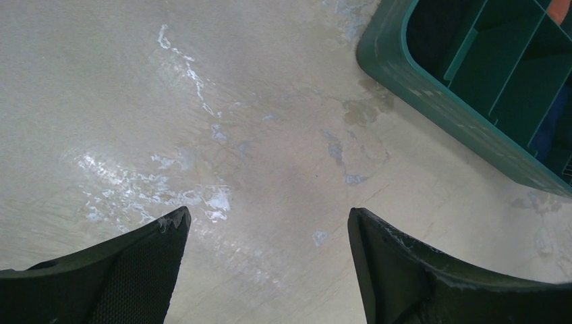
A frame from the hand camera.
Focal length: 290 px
Operator: What depth would a depth sensor at the camera report for the tabletop at (202,101)?
A) 24.9 cm B) 13.4 cm C) 7.2 cm D) 3.9 cm
Robot: A) 24.9 cm
Operator: From where this photo was taken, how far away is the spot at (52,88)?
A) 21.9 cm B) 40.4 cm
Robot: A) 21.9 cm
Operator: Of the two, the spot at (335,86) and the spot at (460,229), which is closest to the camera?
A) the spot at (460,229) B) the spot at (335,86)
Robot: B) the spot at (335,86)
Operator: Checking: how far is the spot at (374,91) from my camera right now?
A) 29.0 cm B) 47.0 cm
Robot: A) 29.0 cm
Operator: Less than 90 cm between the lens and the spot at (455,242)?
A) No B) Yes
Robot: B) Yes
Operator: Please tell me the depth of the spot at (541,102) as seen from the camera.
A) 16.2 cm B) 27.3 cm
Robot: B) 27.3 cm
Operator: Report the depth value at the spot at (157,279).
A) 7.4 cm B) 11.0 cm
Robot: B) 11.0 cm
